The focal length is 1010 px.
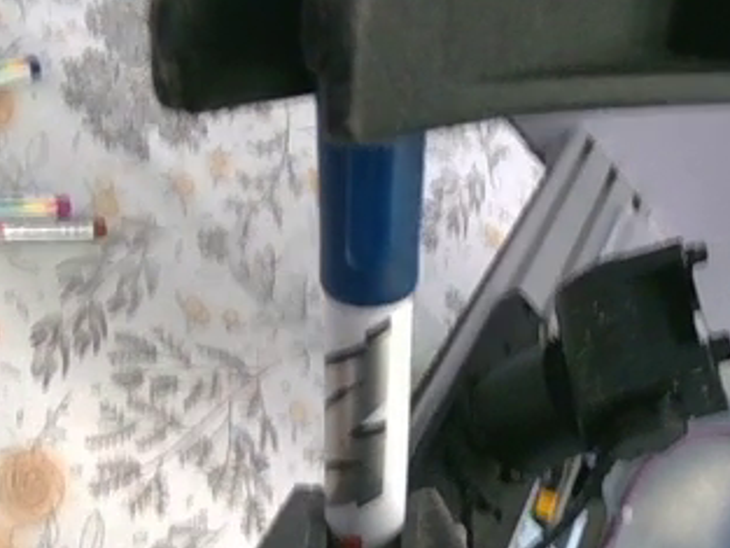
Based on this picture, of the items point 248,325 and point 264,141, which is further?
point 264,141

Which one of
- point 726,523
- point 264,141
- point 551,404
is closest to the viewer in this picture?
point 551,404

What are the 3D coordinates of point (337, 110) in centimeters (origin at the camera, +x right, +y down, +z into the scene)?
(-0.2, -1.3, 8.3)

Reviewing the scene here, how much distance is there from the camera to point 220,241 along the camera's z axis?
0.491 metres

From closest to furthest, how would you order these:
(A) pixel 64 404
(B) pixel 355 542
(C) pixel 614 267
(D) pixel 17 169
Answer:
(B) pixel 355 542 < (A) pixel 64 404 < (D) pixel 17 169 < (C) pixel 614 267

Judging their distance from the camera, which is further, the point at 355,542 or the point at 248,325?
the point at 248,325

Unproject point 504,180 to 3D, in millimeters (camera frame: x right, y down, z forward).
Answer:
(94, -61, 683)

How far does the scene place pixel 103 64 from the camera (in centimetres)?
49.5

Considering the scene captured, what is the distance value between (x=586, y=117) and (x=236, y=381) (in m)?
0.431

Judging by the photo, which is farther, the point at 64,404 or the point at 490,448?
the point at 490,448

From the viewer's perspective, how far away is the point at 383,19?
0.082 meters

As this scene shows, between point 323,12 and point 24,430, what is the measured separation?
33.6 cm

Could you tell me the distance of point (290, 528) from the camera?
0.389 feet

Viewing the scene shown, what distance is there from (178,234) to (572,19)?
38.8 centimetres

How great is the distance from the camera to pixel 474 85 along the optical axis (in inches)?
3.70

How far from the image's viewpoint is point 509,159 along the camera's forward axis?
696 mm

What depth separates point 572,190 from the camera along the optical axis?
2.409 feet

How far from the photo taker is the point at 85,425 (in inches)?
15.73

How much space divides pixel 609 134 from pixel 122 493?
517mm

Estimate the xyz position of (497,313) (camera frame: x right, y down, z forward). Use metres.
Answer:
(0.079, 0.025, 0.597)

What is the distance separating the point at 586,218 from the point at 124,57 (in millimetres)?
363

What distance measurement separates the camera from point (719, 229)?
78.6 centimetres

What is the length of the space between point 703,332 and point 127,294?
25.3 centimetres
